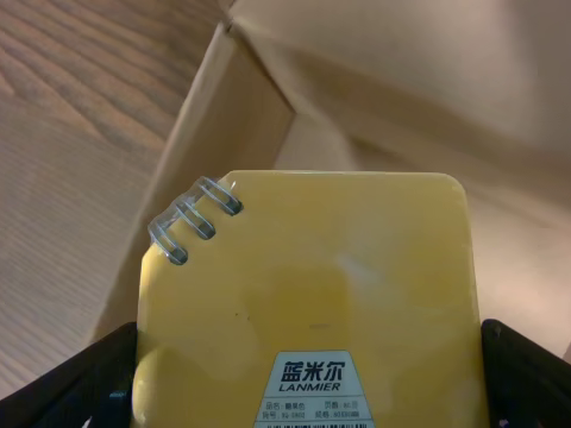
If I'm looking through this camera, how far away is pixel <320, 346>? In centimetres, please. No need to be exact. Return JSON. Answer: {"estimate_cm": 8}
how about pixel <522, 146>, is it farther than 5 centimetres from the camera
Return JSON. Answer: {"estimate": true}
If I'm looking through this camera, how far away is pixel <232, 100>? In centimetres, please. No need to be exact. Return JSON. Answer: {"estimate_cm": 14}
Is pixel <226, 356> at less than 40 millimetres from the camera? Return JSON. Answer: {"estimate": false}
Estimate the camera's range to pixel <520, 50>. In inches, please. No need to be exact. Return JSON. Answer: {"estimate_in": 4}
